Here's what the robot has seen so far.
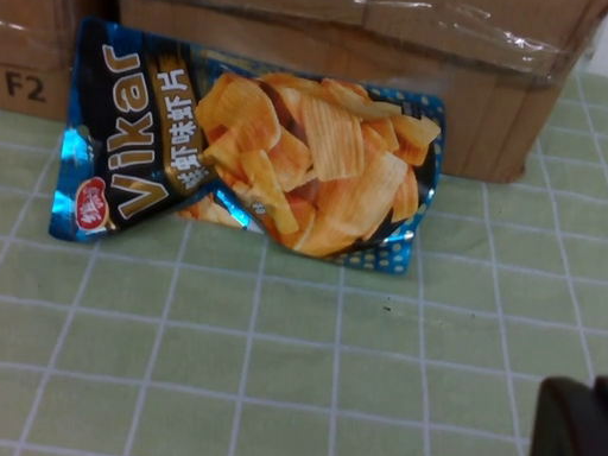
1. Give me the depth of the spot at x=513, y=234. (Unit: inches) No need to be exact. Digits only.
19
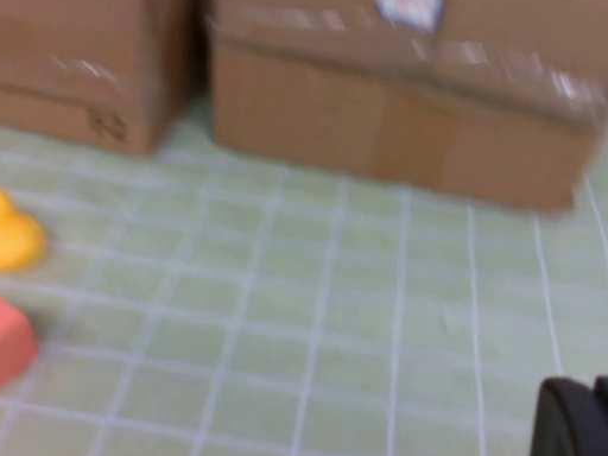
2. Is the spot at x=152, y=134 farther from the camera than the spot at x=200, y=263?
yes
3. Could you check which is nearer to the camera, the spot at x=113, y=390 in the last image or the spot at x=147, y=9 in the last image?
spot at x=113, y=390 in the last image
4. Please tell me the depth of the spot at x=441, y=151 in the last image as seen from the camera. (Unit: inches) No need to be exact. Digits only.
20
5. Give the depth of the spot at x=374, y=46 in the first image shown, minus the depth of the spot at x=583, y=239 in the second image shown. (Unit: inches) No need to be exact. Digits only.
-3
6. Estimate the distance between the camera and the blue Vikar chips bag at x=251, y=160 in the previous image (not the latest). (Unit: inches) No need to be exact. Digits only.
16
